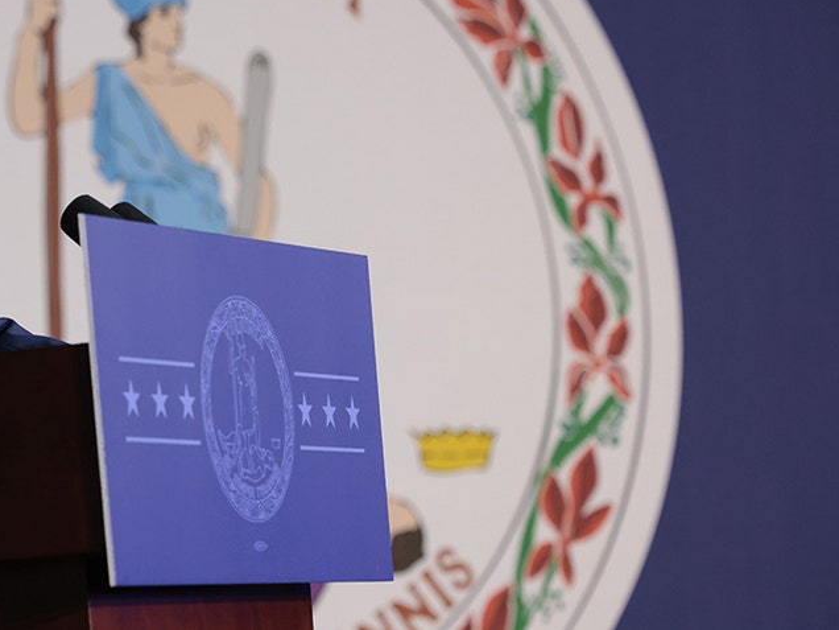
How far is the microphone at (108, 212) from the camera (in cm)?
476.4
